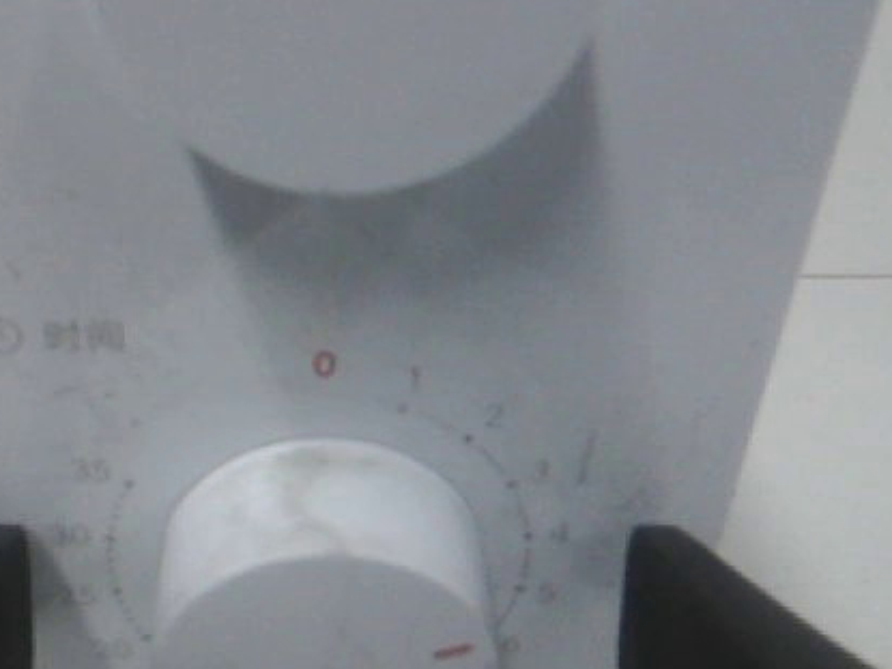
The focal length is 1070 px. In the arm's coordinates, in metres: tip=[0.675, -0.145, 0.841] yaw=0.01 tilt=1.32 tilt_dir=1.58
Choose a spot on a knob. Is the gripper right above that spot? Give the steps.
Knob: pixel (340, 16)
Going straight down, the gripper lands at: (331, 595)
Error right in the picture ~ -0.003 m
Error up in the picture ~ -0.004 m
Picture right, in the arm's axes = (cos(yaw), sin(yaw)) = (cos(0.01), sin(0.01)) = (1.000, 0.010)
Picture up, in the arm's axes = (-sin(yaw), cos(yaw)) = (-0.010, 1.000)
Move = error right * picture right + error up * picture up = -0.003 * (1.000, 0.010) + (-0.004) * (-0.010, 1.000) = (-0.003, -0.004) m
Goal = tip + move = (0.675, -0.145) + (-0.003, -0.004) = (0.672, -0.149) m
Distance to move = sqrt((-0.003)**2 + (-0.004)**2) = 0.005 m
Lined up (within 0.02 m)? 0.005 < 0.02, so yes
